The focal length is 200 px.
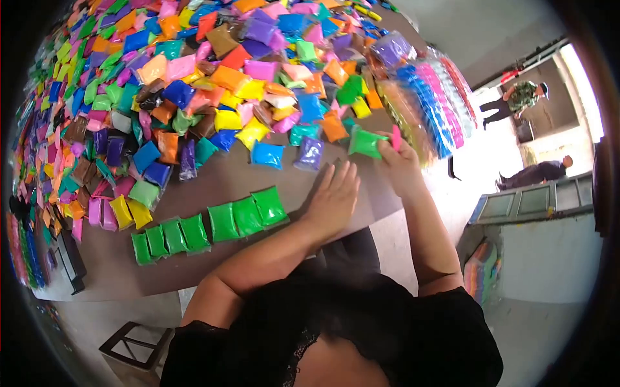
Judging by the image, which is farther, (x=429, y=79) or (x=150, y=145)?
(x=429, y=79)

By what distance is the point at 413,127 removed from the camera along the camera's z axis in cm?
45.8

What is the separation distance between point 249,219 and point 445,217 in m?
1.736

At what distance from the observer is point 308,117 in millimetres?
400

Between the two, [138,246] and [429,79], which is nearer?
[138,246]

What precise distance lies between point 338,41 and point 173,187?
530 millimetres

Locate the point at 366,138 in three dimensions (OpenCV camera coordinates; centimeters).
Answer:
(10.5, -8.6, 33.2)

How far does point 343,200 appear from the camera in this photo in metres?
0.374

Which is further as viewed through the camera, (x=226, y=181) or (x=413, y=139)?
(x=413, y=139)

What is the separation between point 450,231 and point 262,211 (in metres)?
1.736

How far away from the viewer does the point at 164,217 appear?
1.025 feet

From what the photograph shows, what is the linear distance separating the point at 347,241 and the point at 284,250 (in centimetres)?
27.5

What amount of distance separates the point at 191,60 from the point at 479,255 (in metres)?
2.333

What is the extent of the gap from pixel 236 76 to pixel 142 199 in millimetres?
302

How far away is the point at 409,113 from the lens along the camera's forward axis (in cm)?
43.9

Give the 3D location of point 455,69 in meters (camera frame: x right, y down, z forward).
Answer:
(0.501, -0.399, 0.441)

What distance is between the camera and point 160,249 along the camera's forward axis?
0.960 feet

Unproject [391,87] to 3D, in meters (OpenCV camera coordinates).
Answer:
(0.221, -0.261, 0.439)

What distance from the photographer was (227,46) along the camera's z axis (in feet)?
0.987

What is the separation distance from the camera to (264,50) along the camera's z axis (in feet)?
1.054

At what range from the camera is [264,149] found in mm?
383
